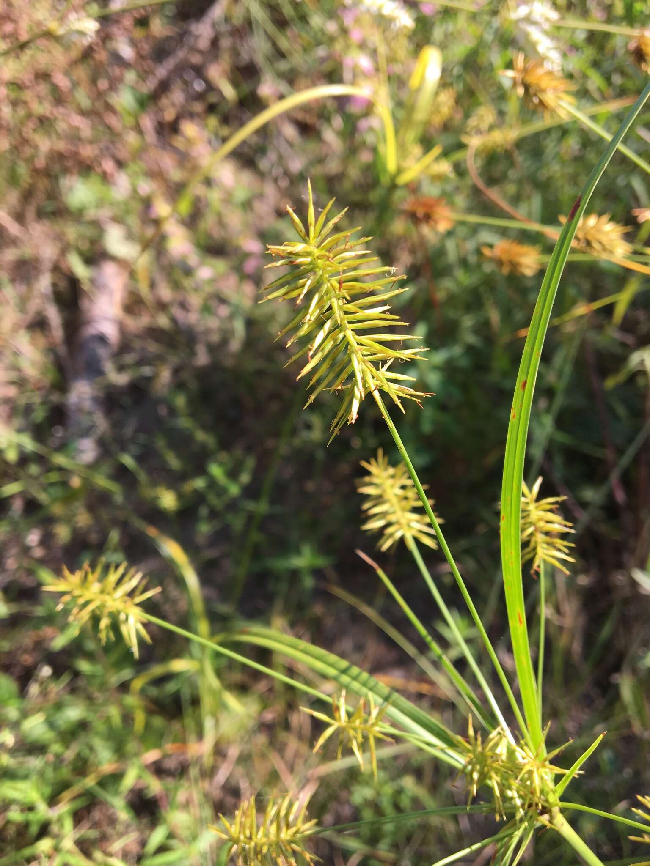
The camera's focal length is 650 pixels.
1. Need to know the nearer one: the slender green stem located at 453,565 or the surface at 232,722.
The slender green stem located at 453,565.
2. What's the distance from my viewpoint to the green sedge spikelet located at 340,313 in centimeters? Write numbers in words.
Nine centimetres.
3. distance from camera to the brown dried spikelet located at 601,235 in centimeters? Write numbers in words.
Sixteen centimetres.
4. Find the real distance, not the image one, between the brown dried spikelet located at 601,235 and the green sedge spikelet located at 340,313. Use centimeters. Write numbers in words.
Ten centimetres.
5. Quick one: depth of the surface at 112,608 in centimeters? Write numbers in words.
Thirteen centimetres.
